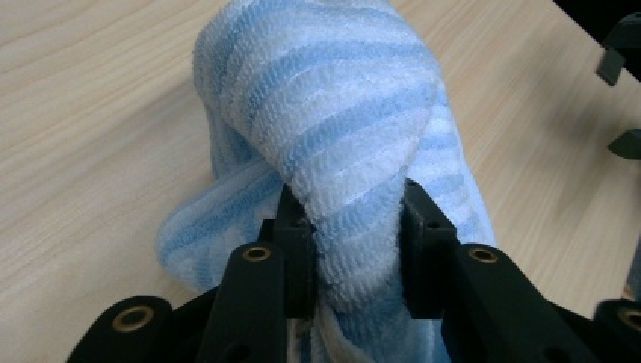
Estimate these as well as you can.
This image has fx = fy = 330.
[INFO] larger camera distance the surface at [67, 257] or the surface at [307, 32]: The surface at [67, 257]
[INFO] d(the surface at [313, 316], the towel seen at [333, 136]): 1.8 inches
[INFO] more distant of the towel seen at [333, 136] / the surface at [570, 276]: The surface at [570, 276]
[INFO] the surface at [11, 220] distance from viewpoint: 5.6 inches
